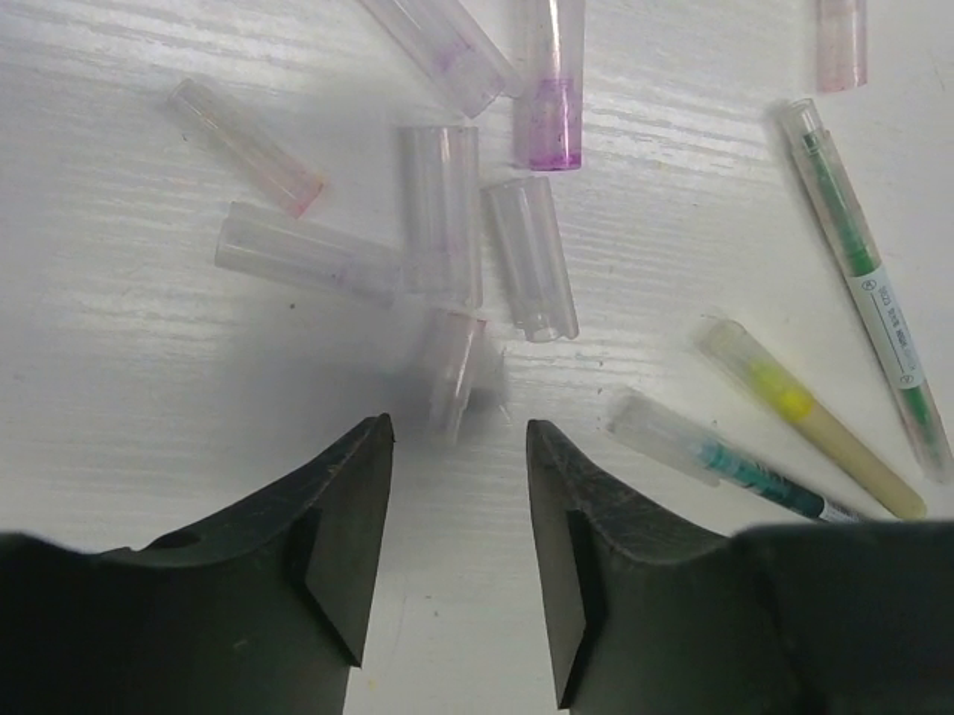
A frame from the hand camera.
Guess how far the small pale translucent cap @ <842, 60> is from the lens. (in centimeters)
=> About 14.5 cm.
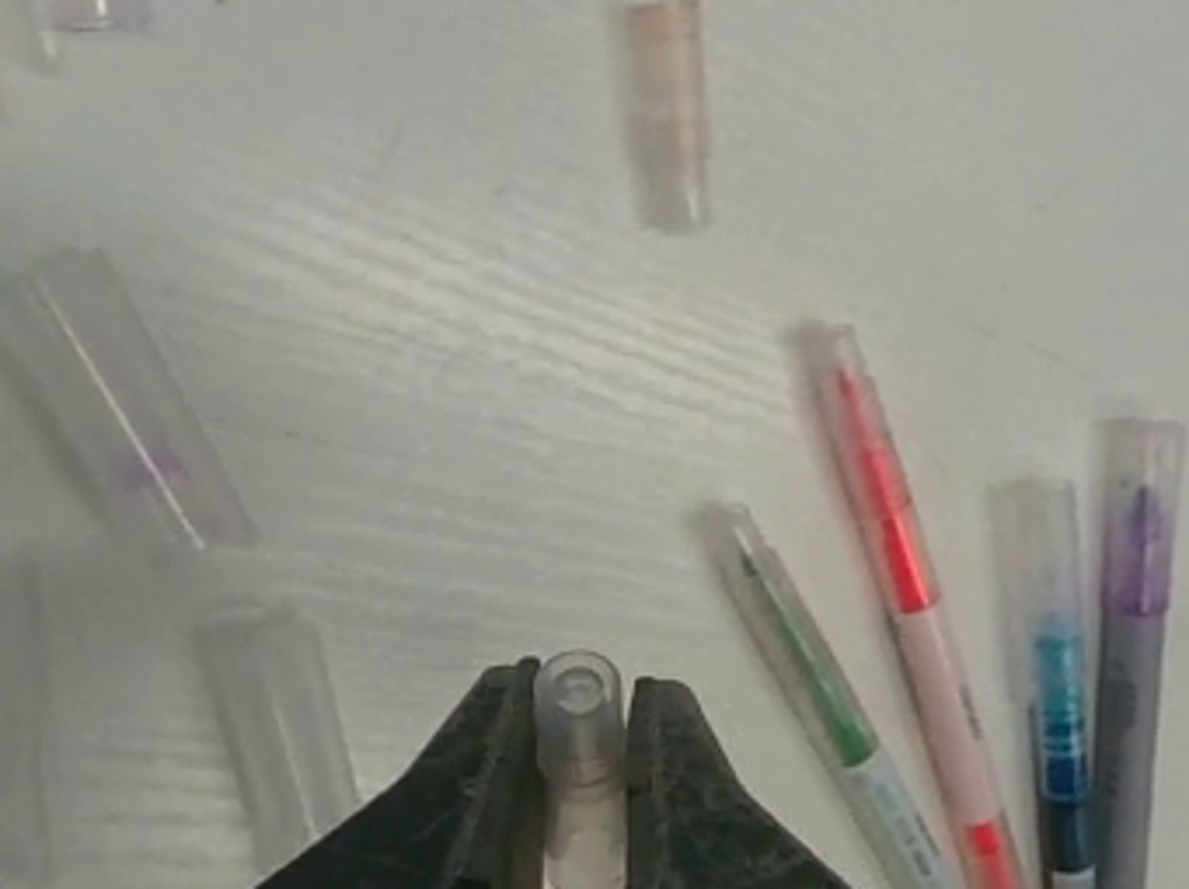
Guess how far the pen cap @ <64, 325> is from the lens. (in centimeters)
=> About 16.9 cm.
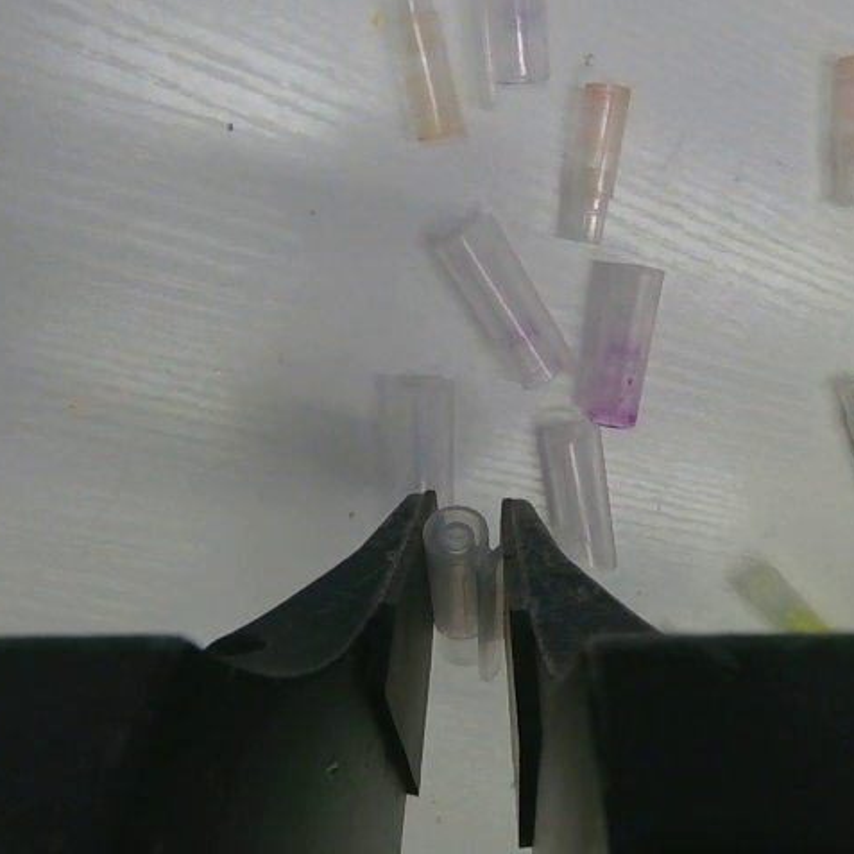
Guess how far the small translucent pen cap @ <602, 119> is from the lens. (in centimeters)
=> About 15.4 cm.
